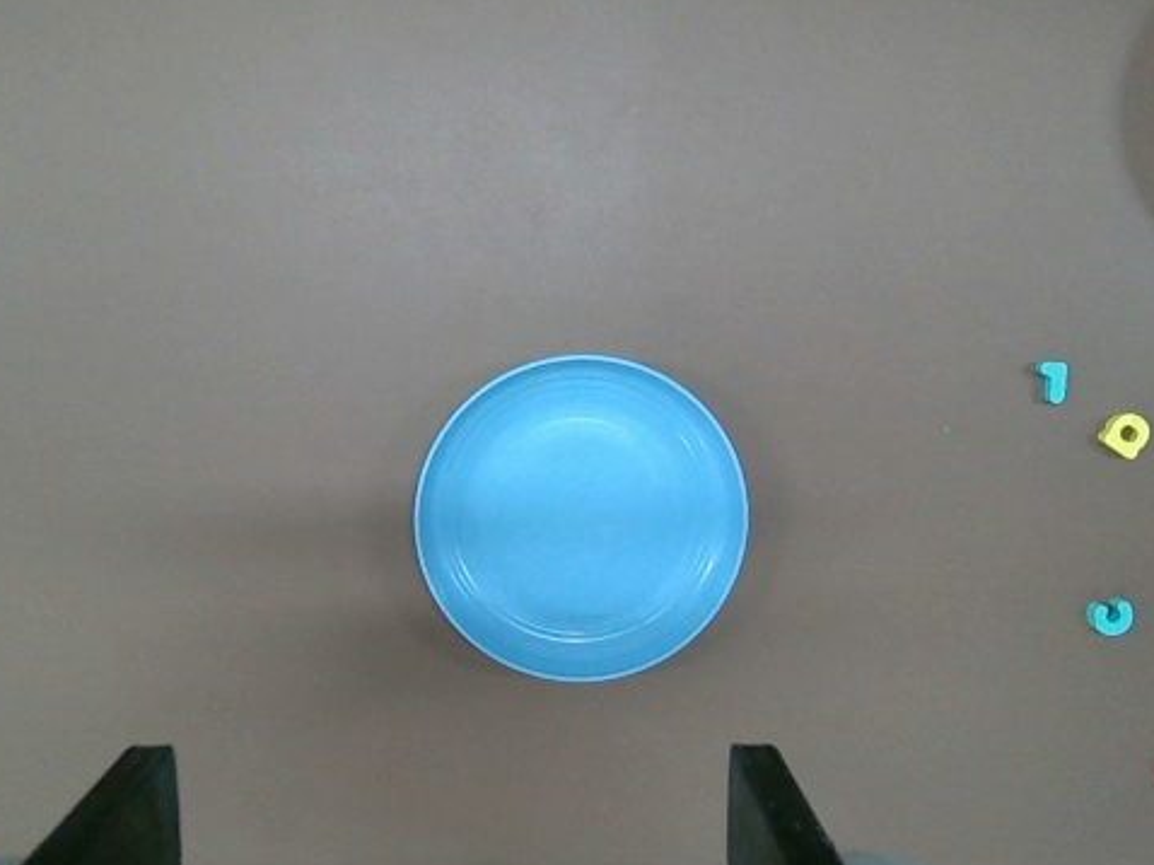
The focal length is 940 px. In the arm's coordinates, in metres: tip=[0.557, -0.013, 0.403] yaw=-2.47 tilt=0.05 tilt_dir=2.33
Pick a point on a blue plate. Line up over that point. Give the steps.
Blue plate: at (578, 518)
Spot straight below the gripper: (495, 425)
Offset right in the picture ~ 0.049 m
Offset up in the picture ~ -0.059 m
Picture right, in the arm's axes = (cos(yaw), sin(yaw)) = (cos(-2.47), sin(-2.47)) = (-0.783, -0.622)
Picture up, in the arm's axes = (-sin(yaw), cos(yaw)) = (0.622, -0.783)
Move = offset right * picture right + offset up * picture up = 0.049 * (-0.783, -0.622) + (-0.059) * (0.622, -0.783) = (-0.075, 0.016) m
New position = tip + move = (0.557, -0.013) + (-0.075, 0.016) = (0.482, 0.003) m
Length of the move = sqrt((-0.075)**2 + 0.016**2) = 0.077 m
Already lined up (within 0.02 m)? 0.077 >= 0.02, so no
